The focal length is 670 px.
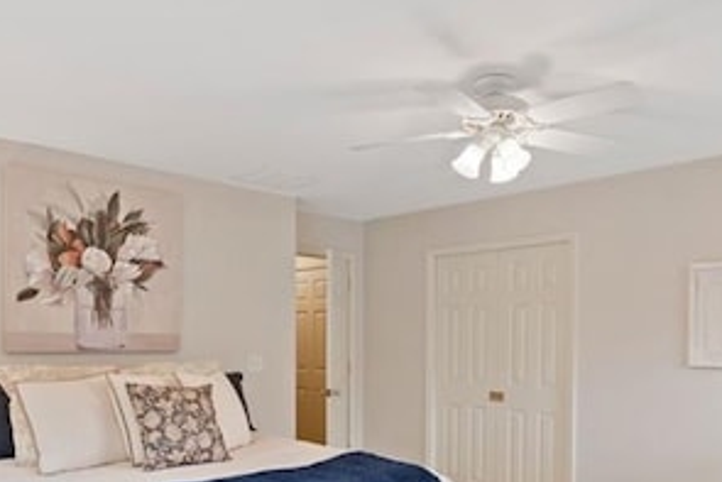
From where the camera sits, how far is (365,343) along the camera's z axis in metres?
5.58

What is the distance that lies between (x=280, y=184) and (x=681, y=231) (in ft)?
8.10

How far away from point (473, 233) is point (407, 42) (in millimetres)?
2688

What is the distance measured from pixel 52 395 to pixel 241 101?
1.54 m

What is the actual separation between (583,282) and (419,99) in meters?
1.96

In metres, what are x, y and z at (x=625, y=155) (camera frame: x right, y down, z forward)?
(1.46, -0.45, 3.76)

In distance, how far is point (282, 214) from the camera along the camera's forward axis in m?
4.78

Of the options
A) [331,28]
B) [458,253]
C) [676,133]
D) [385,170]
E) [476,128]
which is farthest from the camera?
[458,253]

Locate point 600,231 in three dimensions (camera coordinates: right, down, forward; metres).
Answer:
(1.51, -0.04, 4.22)

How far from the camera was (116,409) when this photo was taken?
303 cm

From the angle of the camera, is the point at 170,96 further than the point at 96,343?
No

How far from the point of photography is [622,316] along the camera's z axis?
4.04 m

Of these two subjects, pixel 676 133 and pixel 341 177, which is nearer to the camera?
pixel 676 133

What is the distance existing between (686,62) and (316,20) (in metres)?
1.36

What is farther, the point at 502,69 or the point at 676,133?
the point at 676,133

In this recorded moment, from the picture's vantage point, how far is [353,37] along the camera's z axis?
7.88ft

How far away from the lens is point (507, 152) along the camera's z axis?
2.74 meters

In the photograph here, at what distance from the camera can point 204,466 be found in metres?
2.88

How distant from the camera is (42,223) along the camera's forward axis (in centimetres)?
366

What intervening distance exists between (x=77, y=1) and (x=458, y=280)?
3.40 m

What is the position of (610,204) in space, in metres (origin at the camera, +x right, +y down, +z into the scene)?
(1.55, -0.20, 4.19)

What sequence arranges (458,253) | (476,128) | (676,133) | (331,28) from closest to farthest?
1. (331,28)
2. (476,128)
3. (676,133)
4. (458,253)

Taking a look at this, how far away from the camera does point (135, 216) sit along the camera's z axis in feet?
13.2
